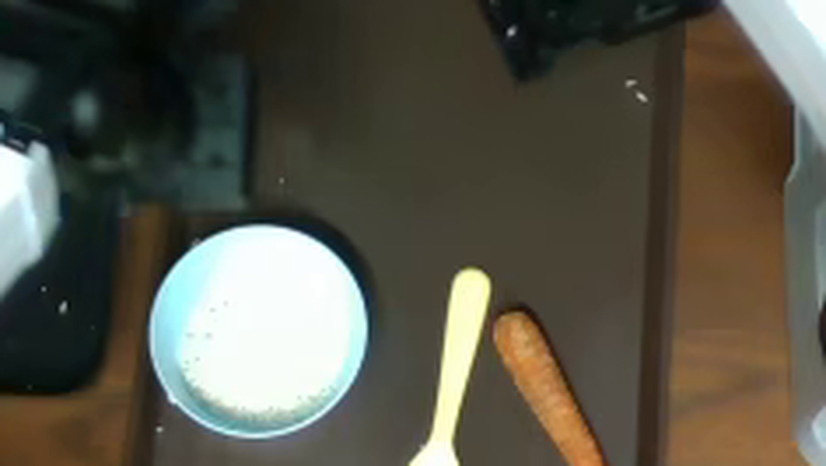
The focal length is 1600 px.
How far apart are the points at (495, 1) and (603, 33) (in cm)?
6.0
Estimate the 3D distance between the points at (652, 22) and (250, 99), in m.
0.23
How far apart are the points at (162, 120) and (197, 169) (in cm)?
4.9
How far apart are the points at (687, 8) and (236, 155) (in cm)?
25.9
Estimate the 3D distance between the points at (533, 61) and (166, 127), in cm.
23.4
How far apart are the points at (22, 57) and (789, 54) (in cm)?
27.3
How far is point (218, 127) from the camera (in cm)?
69.7
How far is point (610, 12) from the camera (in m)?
0.79
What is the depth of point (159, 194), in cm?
70.0
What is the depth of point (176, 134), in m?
0.67
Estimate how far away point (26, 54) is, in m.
0.52
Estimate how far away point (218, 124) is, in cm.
69.7
